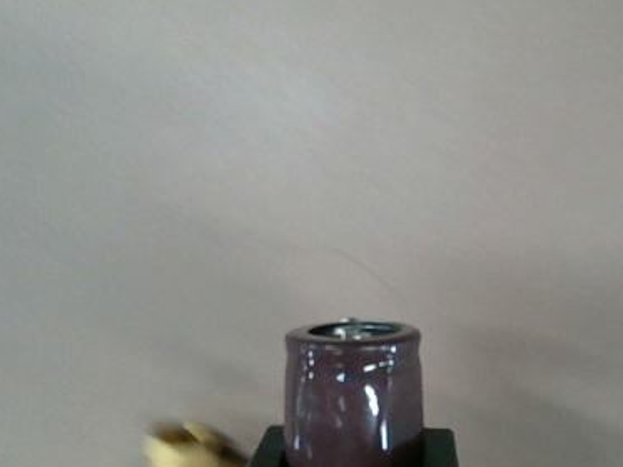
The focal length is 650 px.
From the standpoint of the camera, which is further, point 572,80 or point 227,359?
point 227,359

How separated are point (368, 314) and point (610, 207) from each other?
4.00 inches

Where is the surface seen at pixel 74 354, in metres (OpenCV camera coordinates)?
(-0.100, 0.052, 0.290)

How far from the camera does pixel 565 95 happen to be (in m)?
0.232

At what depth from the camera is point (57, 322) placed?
29.1cm

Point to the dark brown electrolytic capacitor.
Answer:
[349, 411]

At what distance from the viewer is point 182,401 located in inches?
10.97

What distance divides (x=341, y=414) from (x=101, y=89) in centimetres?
20.0

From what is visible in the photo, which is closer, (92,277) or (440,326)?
(440,326)

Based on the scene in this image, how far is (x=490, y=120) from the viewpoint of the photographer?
0.240m

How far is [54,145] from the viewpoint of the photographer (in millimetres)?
287

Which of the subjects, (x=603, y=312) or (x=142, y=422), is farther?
(x=142, y=422)

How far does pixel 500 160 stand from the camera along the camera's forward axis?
9.44 inches

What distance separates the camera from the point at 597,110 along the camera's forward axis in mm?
230

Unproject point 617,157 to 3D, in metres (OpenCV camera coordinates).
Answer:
(0.114, -0.028, 0.228)

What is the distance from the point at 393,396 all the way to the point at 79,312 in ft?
0.635

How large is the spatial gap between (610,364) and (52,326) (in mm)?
231

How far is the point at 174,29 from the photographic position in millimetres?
271
